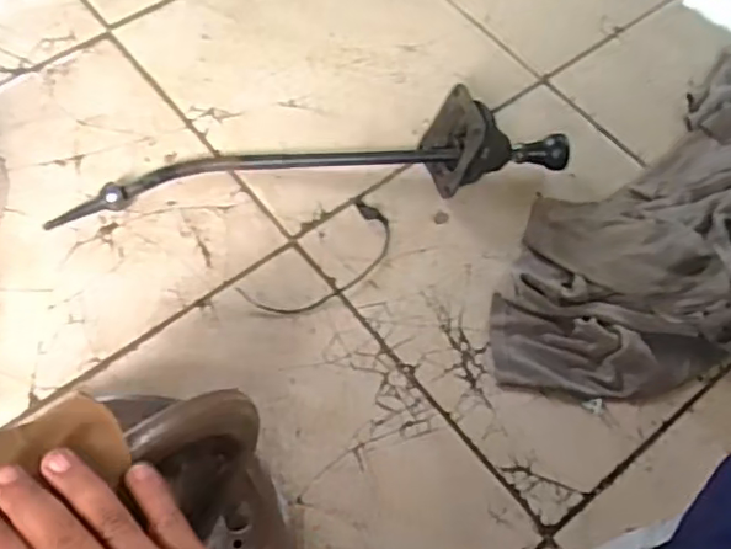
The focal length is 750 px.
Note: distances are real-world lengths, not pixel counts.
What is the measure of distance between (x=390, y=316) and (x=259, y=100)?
1.039ft

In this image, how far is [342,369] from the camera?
76.7 centimetres

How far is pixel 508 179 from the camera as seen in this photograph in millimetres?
866

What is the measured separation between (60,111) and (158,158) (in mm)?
134

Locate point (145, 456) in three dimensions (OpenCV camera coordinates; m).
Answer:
(-0.120, 0.099, 0.412)

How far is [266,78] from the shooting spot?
917 mm

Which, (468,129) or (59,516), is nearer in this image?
(59,516)

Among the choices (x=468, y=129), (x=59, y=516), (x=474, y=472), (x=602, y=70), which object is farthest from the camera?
(x=602, y=70)

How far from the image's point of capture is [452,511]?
2.326ft

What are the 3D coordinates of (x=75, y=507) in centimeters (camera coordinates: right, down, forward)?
(-14.3, 11.5, 37.2)

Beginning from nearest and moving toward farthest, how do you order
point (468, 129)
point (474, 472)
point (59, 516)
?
1. point (59, 516)
2. point (474, 472)
3. point (468, 129)

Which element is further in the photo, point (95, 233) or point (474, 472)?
point (95, 233)

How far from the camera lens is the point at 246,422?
1.760 feet

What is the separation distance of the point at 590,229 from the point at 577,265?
0.148 feet

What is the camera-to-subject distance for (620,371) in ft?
2.490

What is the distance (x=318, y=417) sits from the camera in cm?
74.4

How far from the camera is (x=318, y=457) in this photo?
2.388 ft

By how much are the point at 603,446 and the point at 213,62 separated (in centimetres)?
62.7

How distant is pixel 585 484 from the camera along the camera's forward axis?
28.35 inches

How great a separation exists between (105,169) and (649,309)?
0.615 m

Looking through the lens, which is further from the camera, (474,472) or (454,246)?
(454,246)

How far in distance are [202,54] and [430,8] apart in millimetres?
295

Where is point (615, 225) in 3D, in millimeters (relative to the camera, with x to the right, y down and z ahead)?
(270, -52, 810)
